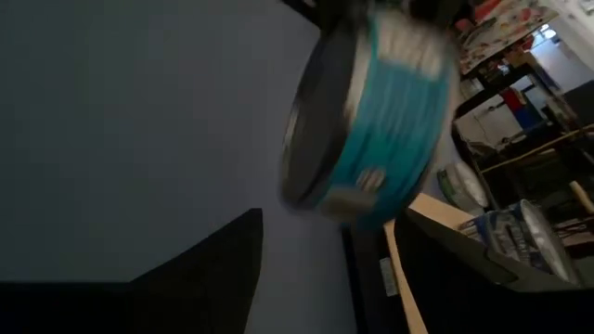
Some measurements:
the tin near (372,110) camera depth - 0.076 meters
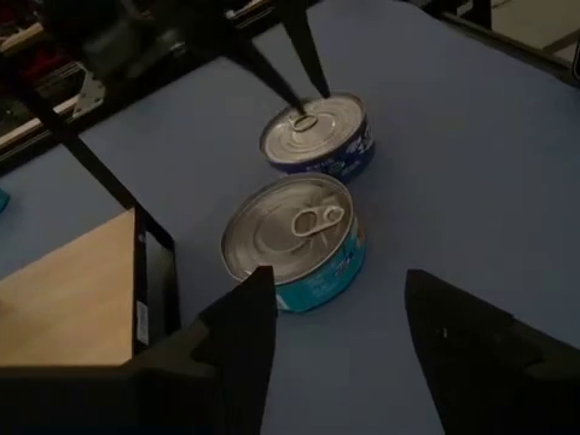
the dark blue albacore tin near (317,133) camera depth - 0.291 meters
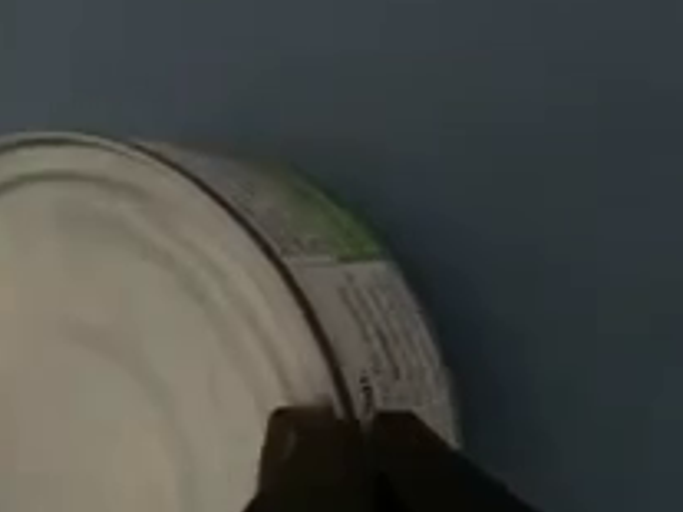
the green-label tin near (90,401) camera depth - 0.122 meters
